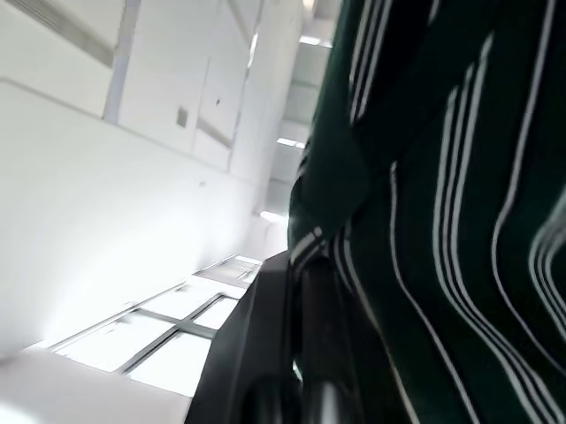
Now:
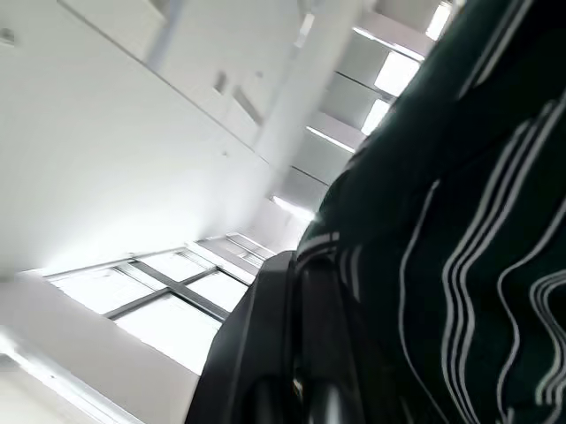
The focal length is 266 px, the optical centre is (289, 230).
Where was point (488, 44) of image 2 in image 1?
moved
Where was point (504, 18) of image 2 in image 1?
moved
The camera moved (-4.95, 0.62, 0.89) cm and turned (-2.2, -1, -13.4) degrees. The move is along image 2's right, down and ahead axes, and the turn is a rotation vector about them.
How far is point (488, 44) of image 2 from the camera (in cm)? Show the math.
In image 1: it moved, so can't triangulate
Estimated depth ≈ 10.0 cm
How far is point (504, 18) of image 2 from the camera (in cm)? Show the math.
In image 1: it moved, so can't triangulate
Estimated depth ≈ 9.8 cm
